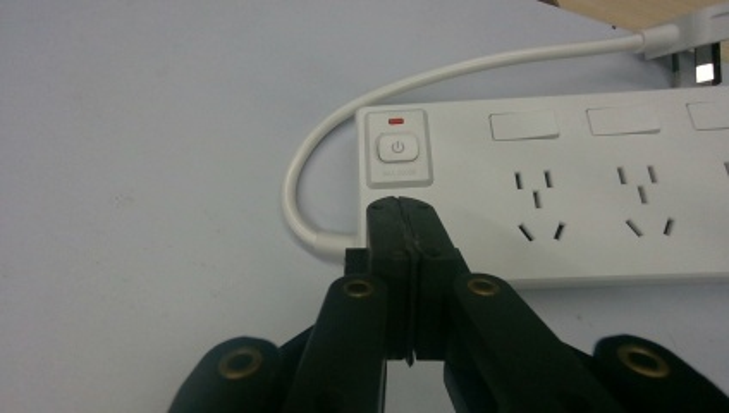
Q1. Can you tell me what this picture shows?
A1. A black gripper is held over a white power strip with a power button, sockets and a curved white cord, all on a pale surface.

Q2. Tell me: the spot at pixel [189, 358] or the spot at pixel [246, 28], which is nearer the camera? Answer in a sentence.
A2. The nearer one is the spot at pixel [189, 358].

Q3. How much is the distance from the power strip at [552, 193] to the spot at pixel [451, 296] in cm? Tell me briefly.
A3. Straight line: 10.8 centimeters.

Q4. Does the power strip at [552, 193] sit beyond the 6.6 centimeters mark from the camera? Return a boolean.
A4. True

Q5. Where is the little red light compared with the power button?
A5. The red light is just above the power button.

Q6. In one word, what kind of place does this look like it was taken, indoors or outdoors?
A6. Indoors

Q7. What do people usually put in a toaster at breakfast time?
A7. Slices of bread

